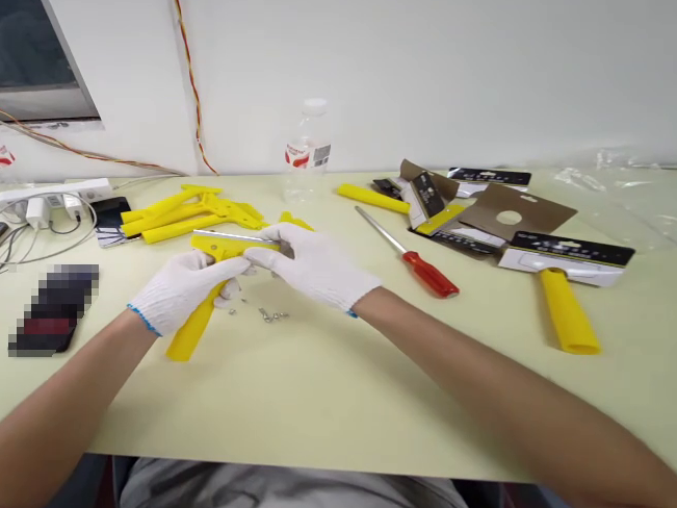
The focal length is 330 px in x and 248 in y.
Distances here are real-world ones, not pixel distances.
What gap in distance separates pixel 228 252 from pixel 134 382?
0.720 feet

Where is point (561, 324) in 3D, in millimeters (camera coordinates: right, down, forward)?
(229, 100, 498)

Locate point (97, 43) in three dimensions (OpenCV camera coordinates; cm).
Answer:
(-34.2, -42.3, 37.8)

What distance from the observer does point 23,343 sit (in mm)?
309

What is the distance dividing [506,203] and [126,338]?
2.061ft

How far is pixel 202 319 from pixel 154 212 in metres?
0.277

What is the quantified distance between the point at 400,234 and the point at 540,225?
204 mm

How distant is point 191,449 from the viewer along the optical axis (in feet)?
1.025

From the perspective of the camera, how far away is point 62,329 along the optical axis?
1.113 ft

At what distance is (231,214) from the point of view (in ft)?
1.780

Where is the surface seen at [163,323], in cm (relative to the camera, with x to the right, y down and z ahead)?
(-16.2, 9.3, 29.3)

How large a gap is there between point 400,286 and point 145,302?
1.110 ft

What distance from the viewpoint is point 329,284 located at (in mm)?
333

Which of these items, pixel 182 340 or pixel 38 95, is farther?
pixel 38 95

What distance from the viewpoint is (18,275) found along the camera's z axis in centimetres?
37.6

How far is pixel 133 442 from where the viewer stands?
30.0 cm

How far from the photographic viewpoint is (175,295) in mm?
286

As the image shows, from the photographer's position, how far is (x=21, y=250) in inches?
15.95

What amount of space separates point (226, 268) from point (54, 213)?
0.438 meters
